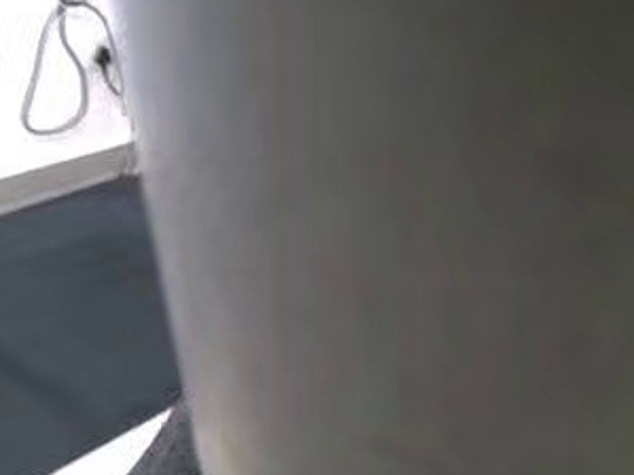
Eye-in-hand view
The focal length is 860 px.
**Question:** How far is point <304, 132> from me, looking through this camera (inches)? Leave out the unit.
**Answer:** 1.8

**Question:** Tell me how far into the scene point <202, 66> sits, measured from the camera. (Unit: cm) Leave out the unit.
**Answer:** 4.9

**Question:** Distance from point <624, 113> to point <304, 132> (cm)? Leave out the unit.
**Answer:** 1.7

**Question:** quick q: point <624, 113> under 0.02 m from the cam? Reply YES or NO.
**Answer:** NO

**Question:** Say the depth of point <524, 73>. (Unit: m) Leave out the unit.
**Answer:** 0.041

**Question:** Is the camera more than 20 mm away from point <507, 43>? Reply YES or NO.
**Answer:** YES

